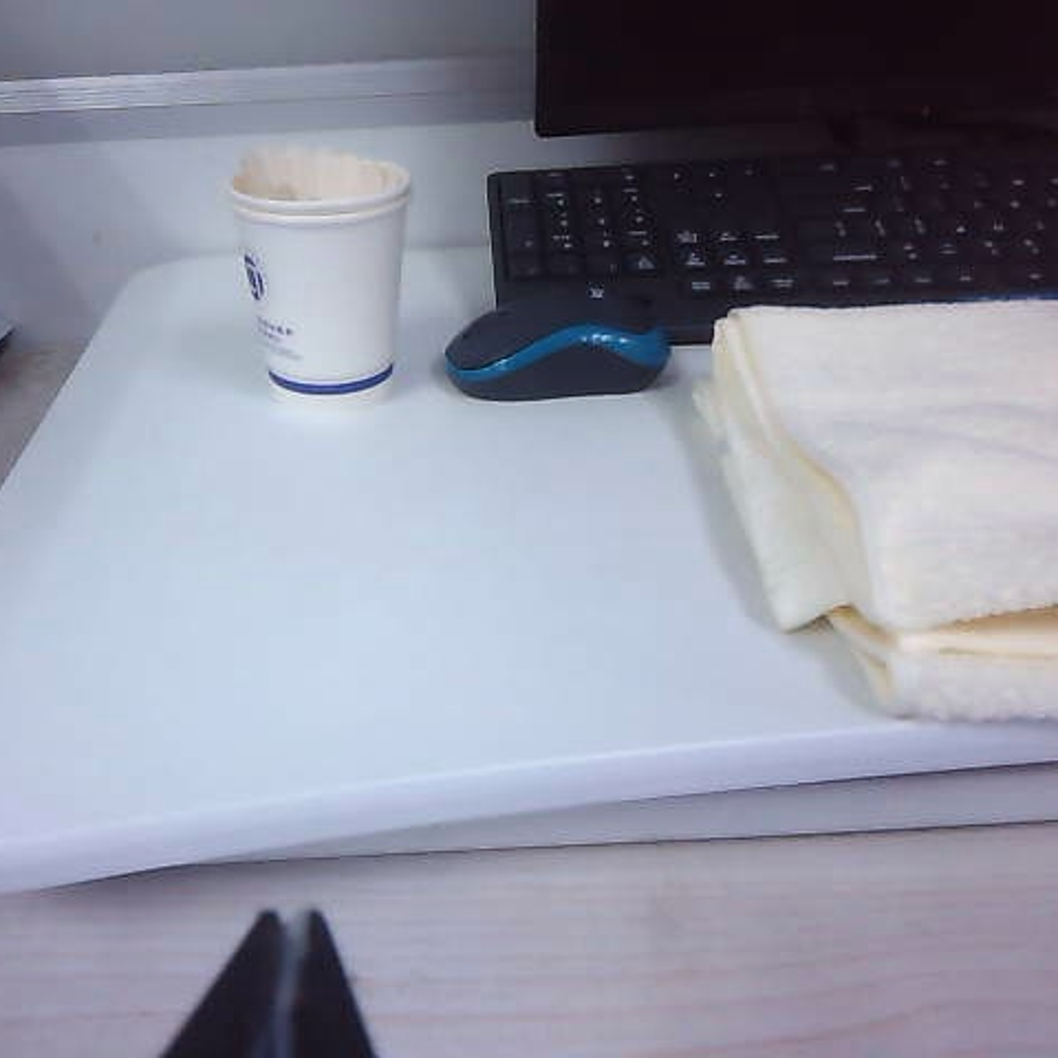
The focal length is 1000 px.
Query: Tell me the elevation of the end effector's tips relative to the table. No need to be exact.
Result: Approximately 4 inches
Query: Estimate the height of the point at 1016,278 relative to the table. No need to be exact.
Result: Approximately 1 inch
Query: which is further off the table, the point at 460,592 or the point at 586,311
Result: The point at 586,311
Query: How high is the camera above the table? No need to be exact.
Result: Approximately 8 inches
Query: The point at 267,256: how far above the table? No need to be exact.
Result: Approximately 3 inches
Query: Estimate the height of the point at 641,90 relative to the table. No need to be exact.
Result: Approximately 4 inches
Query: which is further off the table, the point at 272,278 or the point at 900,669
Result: The point at 272,278
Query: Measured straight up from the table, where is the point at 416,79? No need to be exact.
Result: Approximately 4 inches
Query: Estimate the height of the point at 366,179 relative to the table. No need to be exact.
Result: Approximately 3 inches
